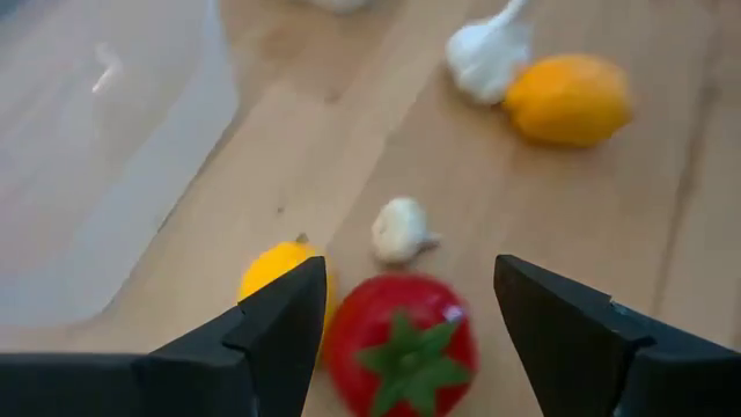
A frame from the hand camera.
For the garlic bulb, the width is 1.4 inches.
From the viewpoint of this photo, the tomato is 5.7 inches away.
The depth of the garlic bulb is 7.9 inches.
